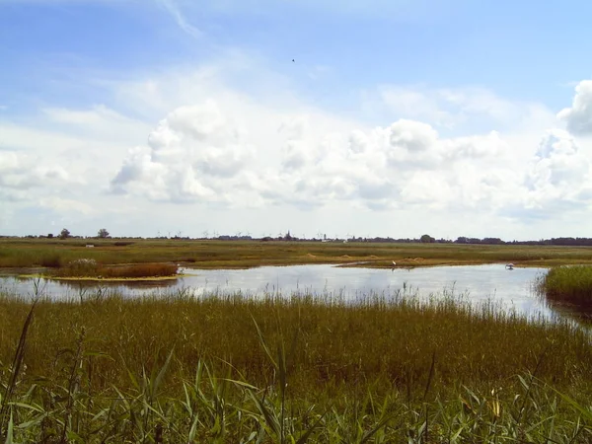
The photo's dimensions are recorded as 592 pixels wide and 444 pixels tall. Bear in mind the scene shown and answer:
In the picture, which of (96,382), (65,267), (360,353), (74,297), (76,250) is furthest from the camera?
(76,250)

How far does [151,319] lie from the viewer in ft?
34.5

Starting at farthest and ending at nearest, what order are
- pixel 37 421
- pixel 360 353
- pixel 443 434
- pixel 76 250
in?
pixel 76 250 → pixel 360 353 → pixel 443 434 → pixel 37 421

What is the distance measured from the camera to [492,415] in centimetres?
360

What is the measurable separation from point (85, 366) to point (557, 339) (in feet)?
28.4

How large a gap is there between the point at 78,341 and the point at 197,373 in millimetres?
867

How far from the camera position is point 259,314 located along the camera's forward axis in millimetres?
11781

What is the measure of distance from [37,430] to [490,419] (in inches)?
120

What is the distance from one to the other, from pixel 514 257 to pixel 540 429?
199 feet

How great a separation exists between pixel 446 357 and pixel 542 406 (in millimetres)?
4542

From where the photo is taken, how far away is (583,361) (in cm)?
916

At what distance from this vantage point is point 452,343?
9.48m

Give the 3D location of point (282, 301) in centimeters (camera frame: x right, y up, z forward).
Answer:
(-36, -214, 1365)

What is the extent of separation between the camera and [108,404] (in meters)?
4.41

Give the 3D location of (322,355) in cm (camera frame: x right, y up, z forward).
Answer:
(44, -227, 859)

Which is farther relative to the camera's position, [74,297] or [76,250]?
[76,250]

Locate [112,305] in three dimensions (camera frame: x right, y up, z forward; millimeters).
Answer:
(-4616, -2103, 12766)

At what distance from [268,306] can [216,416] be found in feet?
32.5

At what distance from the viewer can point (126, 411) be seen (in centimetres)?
289

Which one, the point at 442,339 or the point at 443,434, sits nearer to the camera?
the point at 443,434

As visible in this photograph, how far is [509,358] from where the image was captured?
9.09 metres

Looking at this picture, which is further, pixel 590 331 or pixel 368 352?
pixel 590 331

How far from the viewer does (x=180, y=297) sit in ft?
44.3
